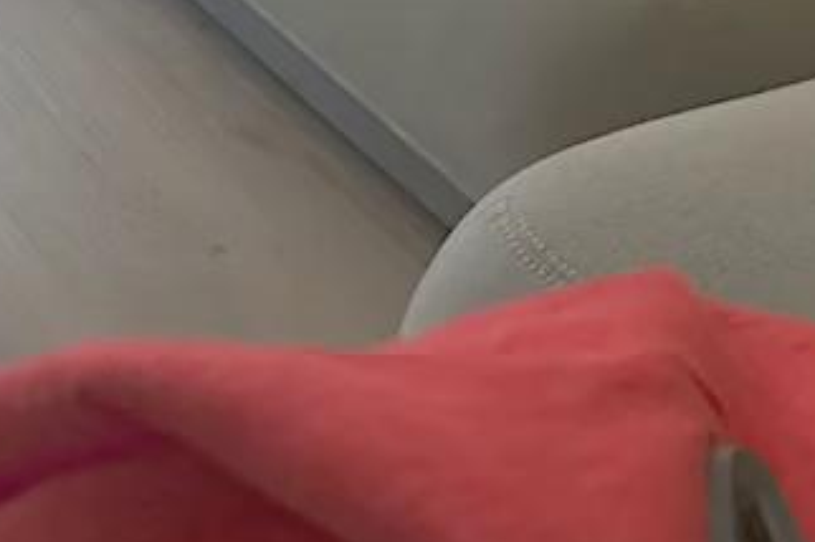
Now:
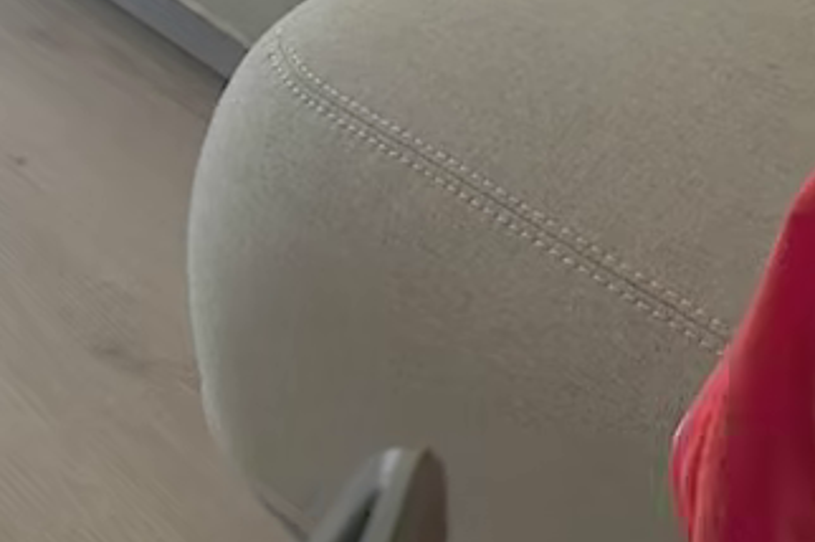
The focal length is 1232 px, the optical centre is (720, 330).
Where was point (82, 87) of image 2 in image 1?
[280, 187]
